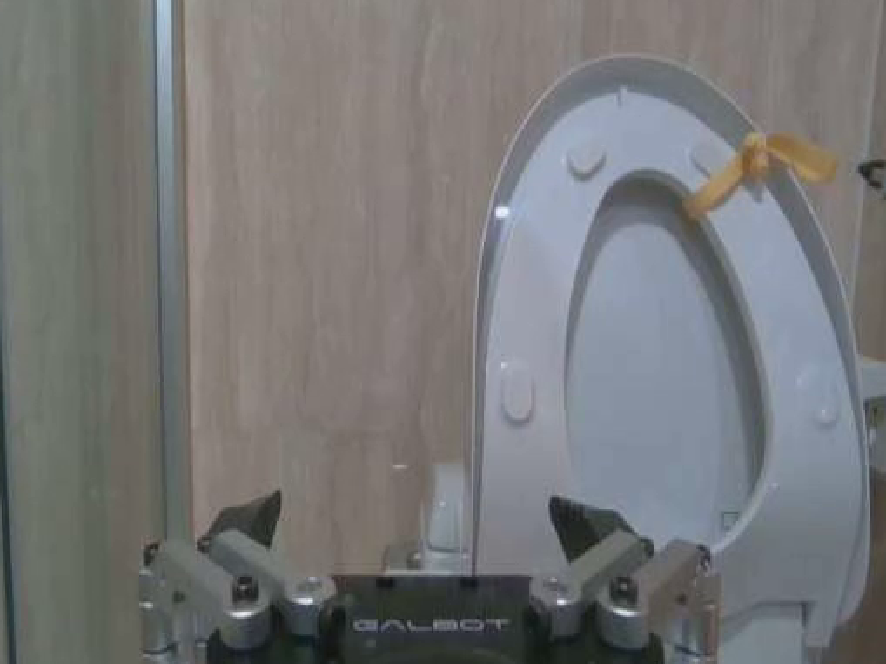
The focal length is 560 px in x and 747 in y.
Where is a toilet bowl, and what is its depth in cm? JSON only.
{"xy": [665, 359], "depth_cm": 58.9}
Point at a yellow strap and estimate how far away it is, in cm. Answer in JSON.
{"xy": [801, 155], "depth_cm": 54.3}
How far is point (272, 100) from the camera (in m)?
0.83
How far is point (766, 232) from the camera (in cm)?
54.7
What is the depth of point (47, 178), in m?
0.77
